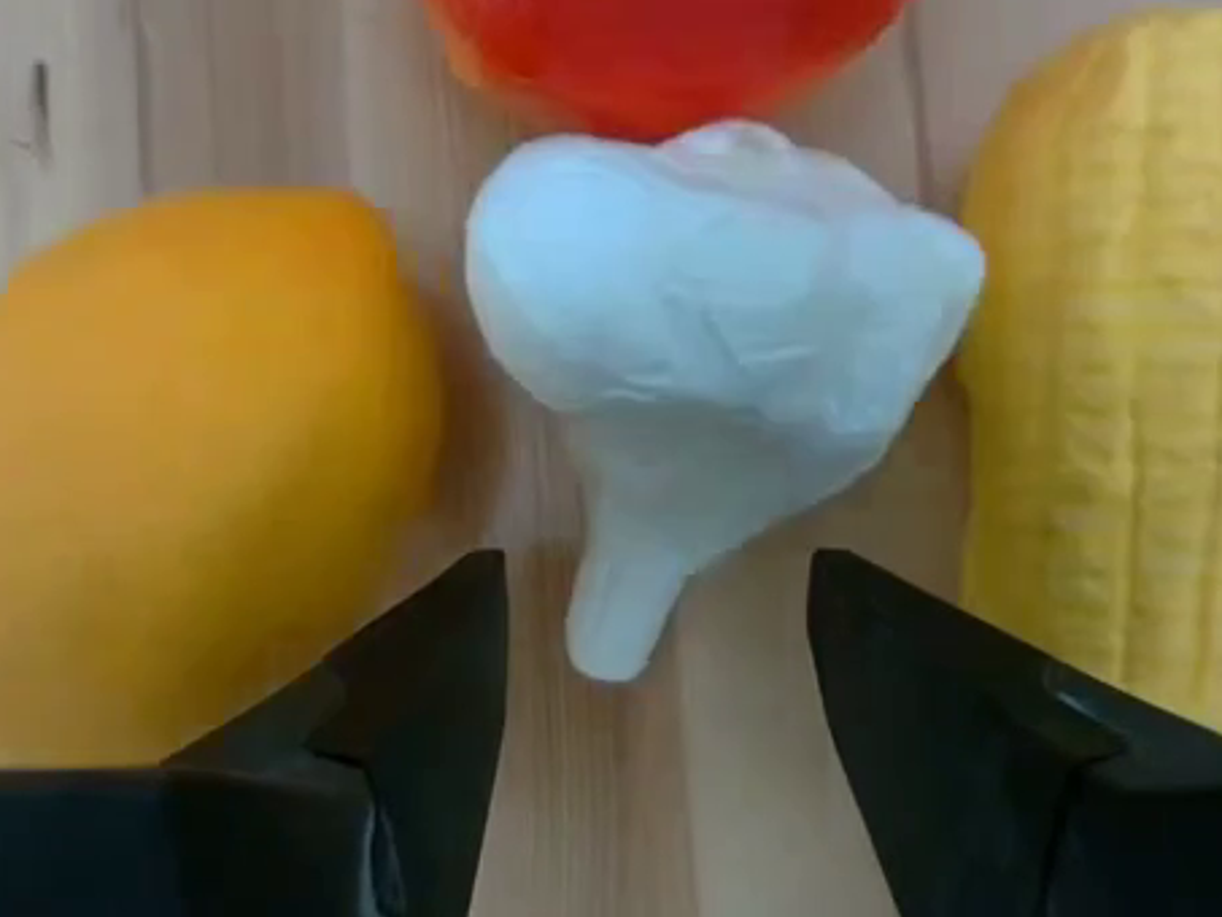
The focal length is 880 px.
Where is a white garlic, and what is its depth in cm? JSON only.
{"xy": [718, 327], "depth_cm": 7.9}
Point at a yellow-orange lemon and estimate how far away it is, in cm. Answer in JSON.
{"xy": [149, 462], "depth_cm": 8.5}
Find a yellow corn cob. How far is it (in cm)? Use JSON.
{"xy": [1147, 354], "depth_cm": 9.5}
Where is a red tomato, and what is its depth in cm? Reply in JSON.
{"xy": [648, 14], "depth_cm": 9.1}
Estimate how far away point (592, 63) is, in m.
0.095
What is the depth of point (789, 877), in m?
0.126
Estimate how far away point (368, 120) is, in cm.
13.7
